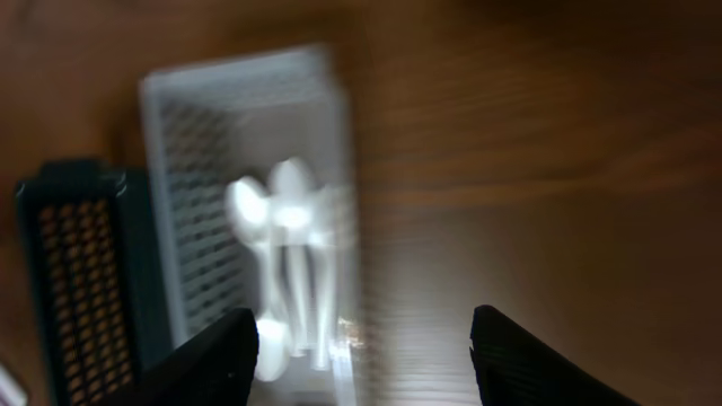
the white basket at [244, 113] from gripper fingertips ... 0.271 metres
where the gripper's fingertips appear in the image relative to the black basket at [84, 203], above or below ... below
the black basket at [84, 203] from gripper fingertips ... 0.336 metres
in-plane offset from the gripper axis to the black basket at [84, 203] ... left by 0.246 metres; down by 0.065 metres
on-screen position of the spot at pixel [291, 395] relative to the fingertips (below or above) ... below
